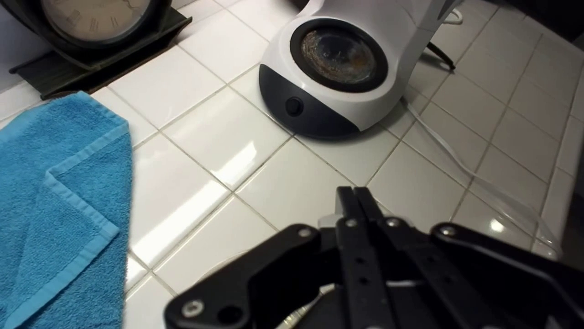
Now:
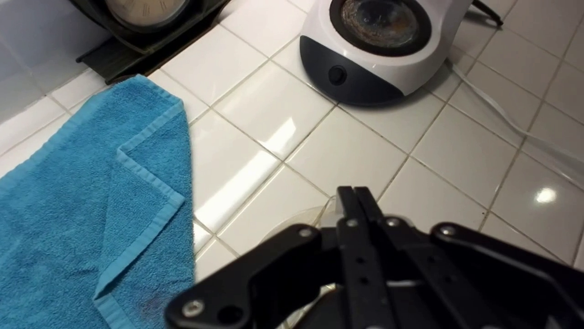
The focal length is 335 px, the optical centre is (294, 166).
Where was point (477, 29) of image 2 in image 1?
[431, 71]
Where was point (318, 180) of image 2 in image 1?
[269, 213]
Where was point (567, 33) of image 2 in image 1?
[511, 81]
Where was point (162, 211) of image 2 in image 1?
[91, 243]
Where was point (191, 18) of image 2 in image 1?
[146, 37]
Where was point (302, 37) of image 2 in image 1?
[261, 66]
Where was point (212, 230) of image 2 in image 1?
[148, 265]
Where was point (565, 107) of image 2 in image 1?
[508, 150]
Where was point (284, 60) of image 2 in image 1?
[242, 87]
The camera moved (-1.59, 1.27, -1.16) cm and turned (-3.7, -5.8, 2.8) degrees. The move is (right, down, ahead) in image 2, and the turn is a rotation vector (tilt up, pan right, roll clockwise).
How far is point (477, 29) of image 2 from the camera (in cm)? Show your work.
Match in image 1: (431, 71)
Lens distortion: small
Without the rotation = (431, 71) rotated by (3.7, 5.8, -2.8) degrees = (470, 34)
Shift in x = 470 - 477 = -7 px, too small to triangulate
Depth ≈ 54.9 cm
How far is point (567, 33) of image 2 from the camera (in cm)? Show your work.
Match in image 1: (511, 81)
Lens distortion: small
Without the rotation = (511, 81) rotated by (3.7, 5.8, -2.8) degrees = (562, 38)
Shift in x = 562 - 567 = -5 px, too small to triangulate
Depth ≈ 58.1 cm
